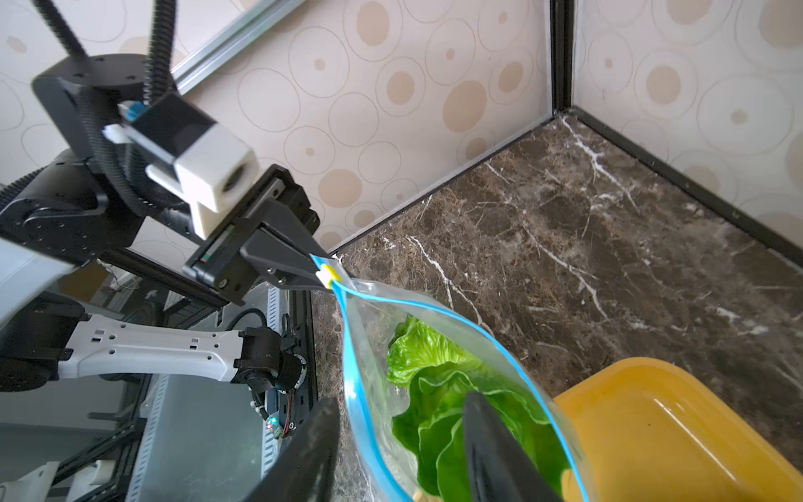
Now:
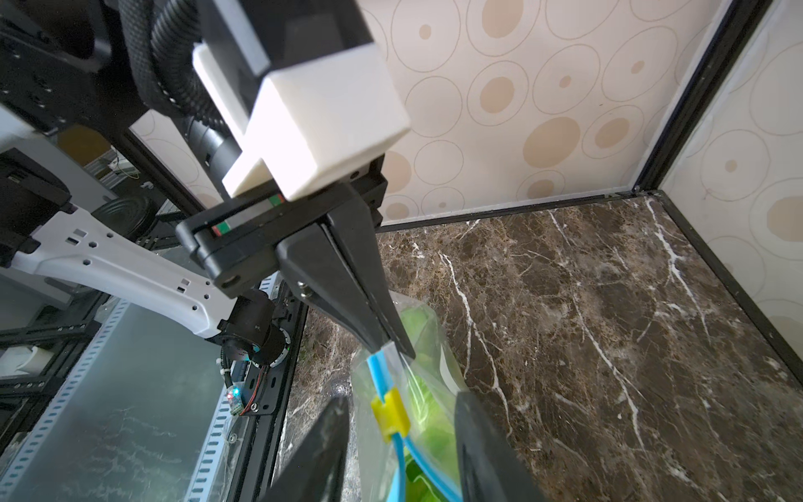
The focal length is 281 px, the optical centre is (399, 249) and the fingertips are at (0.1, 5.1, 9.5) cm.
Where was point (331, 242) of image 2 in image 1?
[271, 235]
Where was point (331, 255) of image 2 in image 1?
[274, 243]
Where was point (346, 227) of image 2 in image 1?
[277, 223]
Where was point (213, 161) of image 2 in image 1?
[189, 228]
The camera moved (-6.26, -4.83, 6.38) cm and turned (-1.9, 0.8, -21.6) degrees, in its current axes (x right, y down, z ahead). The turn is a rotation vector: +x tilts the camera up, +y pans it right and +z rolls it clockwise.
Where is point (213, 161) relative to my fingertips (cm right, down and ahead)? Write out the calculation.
In image 1: (189, 228)
Lens distortion: small, but non-square pixels can throw off triangulation
Depth ≈ 14.3 cm
Right of the camera ≈ -9.5 cm
Down from the camera ≈ -4.2 cm
From the fingertips = (right, down, depth) - fingertips = (-9.5, -4.2, 14.3) - (0.1, 5.1, 9.5) = (-9.6, -9.3, 4.8) cm
Is that point where the fingertips would close? no
